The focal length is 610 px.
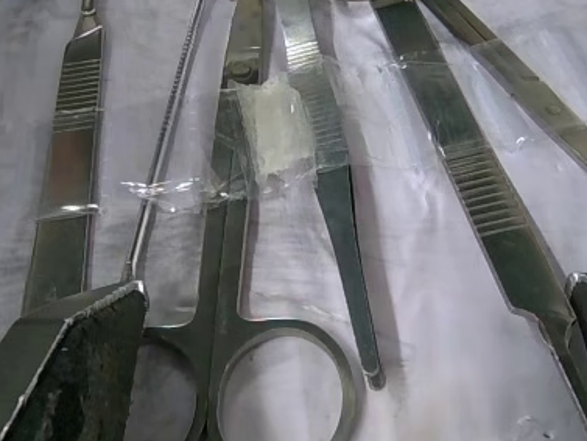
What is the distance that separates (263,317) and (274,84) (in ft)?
0.190

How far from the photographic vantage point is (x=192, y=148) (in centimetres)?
13.0

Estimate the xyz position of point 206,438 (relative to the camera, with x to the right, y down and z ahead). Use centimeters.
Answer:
(-1.4, 3.4, 9.4)

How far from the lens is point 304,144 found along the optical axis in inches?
4.93

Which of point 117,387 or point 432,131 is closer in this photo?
point 117,387

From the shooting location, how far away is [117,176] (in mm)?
128

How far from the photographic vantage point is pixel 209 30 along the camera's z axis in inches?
6.22

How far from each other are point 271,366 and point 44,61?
0.102 meters

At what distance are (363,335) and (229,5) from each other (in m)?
0.102

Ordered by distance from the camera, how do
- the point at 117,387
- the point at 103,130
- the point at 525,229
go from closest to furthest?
the point at 117,387 → the point at 525,229 → the point at 103,130

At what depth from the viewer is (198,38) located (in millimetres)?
156

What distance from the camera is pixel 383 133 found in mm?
126

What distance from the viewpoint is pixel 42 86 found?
0.148 m

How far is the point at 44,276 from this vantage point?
11.1 cm

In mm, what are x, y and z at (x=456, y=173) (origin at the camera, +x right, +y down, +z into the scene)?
(31, -9, 117)

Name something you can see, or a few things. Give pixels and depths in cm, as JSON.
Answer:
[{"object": "instruments", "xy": [234, 268], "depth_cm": 11.0}]

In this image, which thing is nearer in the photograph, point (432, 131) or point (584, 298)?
point (584, 298)

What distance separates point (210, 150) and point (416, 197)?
0.044m
